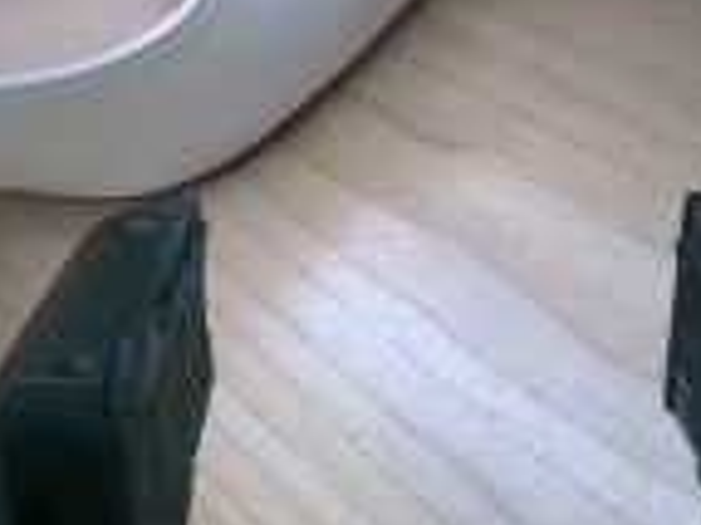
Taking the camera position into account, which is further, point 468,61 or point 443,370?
point 468,61

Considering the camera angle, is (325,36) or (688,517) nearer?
(688,517)

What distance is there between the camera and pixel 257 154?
0.20 meters

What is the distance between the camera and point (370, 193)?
186 millimetres

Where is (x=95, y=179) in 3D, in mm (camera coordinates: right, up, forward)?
(-44, 15, 184)

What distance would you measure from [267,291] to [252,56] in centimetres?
4.0

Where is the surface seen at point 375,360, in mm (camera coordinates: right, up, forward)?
(4, -15, 170)

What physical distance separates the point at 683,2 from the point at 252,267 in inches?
3.60

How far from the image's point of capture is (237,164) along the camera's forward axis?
0.20 metres

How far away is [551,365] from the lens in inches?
6.44

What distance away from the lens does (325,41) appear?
0.618 ft

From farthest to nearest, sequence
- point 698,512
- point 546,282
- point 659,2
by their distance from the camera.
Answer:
point 659,2 → point 546,282 → point 698,512

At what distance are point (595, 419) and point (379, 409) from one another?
0.107ft

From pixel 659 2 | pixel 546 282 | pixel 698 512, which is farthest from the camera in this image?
pixel 659 2

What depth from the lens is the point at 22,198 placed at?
0.20 m

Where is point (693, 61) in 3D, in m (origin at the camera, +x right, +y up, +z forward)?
(0.060, 0.035, 0.185)

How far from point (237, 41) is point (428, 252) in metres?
0.05

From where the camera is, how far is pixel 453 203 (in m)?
0.18

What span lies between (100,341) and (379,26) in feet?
0.44

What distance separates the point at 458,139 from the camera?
0.19 meters

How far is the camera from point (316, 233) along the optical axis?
0.18 meters
